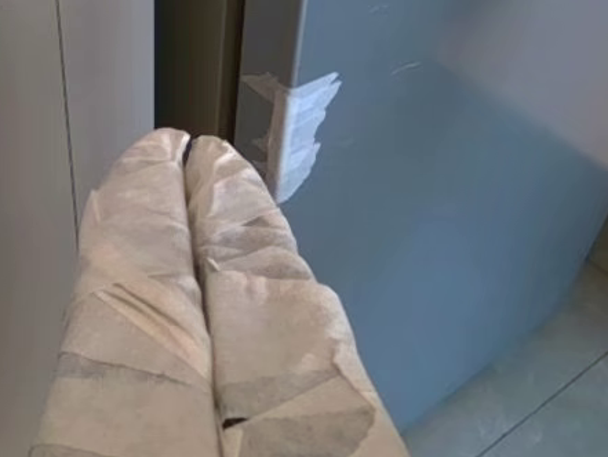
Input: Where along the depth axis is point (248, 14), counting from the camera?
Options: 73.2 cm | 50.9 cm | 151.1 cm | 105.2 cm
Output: 50.9 cm
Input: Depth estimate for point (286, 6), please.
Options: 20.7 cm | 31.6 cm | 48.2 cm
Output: 48.2 cm
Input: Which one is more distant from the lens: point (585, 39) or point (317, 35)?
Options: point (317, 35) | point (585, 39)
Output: point (585, 39)
